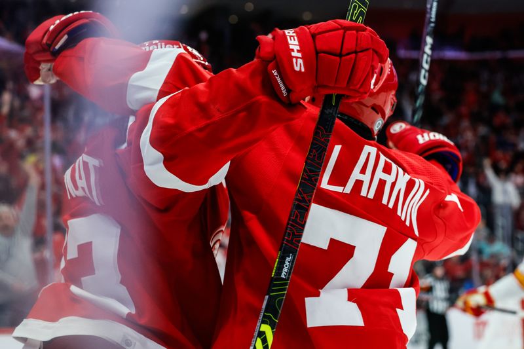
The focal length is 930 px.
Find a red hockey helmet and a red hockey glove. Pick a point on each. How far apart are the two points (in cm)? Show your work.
Red hockey helmet: pixel (376, 101), depth ≈ 216.0 cm
Red hockey glove: pixel (323, 60), depth ≈ 168.6 cm
Offset across the image ≈ 15.8 cm
Depth offset = 216.0 - 168.6 = 47.4 cm
Distance = √(offset across the image² + depth offset²) = √(15.8² + 47.4²) = 50.0 cm
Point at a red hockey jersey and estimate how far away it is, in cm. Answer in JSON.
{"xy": [339, 223], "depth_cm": 203.1}
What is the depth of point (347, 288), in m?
2.049
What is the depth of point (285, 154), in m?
2.023
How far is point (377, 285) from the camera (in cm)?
210.0
